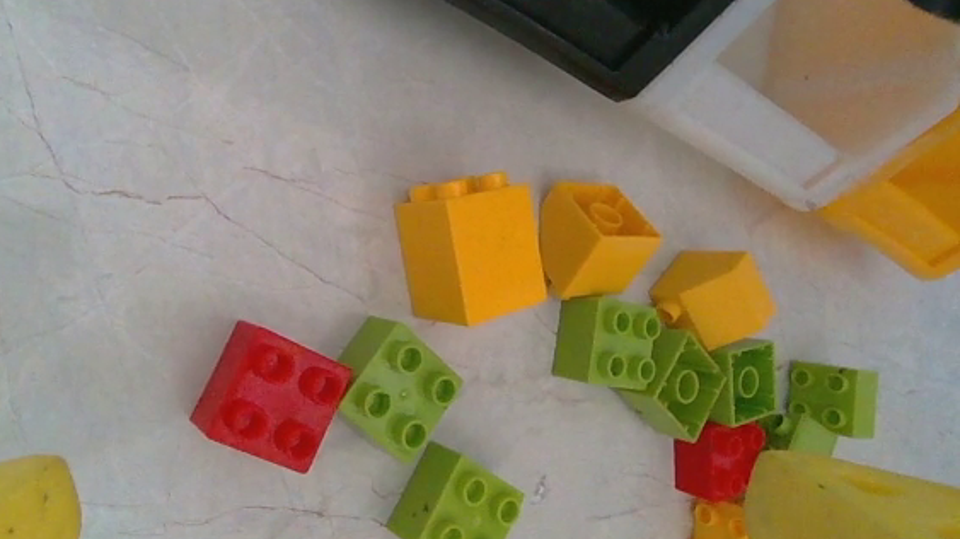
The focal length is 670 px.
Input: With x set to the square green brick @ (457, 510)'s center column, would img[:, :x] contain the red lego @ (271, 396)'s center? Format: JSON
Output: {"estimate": "yes"}
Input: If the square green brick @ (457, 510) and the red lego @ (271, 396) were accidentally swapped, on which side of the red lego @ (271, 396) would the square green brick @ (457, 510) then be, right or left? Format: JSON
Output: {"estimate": "left"}
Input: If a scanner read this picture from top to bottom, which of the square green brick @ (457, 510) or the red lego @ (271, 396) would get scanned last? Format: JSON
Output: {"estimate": "the square green brick"}
